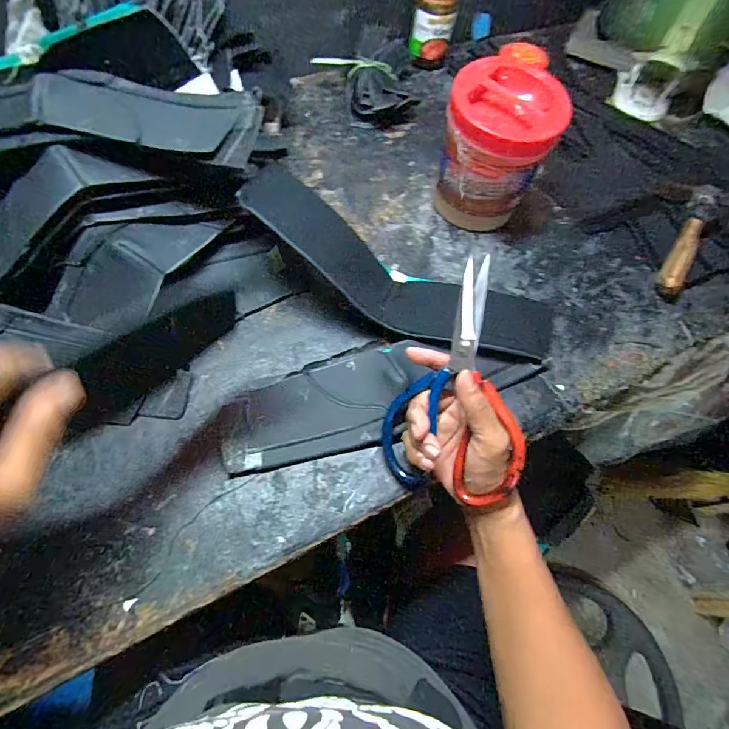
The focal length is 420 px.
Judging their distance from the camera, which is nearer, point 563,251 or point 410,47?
point 563,251

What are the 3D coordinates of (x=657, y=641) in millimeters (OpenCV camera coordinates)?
(717, 680, 1035)

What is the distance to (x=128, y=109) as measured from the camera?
38.4 centimetres

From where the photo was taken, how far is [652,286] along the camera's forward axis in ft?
1.652

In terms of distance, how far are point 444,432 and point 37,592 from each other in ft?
1.111

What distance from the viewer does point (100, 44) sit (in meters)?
0.412

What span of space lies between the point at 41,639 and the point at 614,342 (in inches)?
22.78

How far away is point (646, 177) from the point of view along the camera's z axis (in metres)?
0.579

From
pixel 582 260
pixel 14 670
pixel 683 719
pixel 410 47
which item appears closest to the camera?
pixel 14 670

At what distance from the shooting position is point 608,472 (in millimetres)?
1159

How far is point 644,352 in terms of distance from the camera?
463 mm

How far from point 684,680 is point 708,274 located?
1.046 meters

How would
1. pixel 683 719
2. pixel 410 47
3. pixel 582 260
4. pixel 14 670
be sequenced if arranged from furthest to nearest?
1. pixel 683 719
2. pixel 410 47
3. pixel 582 260
4. pixel 14 670

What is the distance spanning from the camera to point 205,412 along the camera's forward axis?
1.287ft

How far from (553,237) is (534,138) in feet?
0.496

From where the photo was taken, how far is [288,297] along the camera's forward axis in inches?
18.06

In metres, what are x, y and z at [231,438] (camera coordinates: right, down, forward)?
(-0.116, 0.065, 0.369)

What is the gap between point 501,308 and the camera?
1.503ft

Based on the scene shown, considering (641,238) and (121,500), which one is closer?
(121,500)

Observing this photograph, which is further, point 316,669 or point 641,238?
point 641,238

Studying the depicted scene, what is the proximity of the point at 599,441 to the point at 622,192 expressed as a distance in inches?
27.04

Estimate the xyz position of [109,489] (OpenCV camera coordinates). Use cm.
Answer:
(-21.6, 10.5, 35.6)

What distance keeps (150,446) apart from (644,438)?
1.111 m
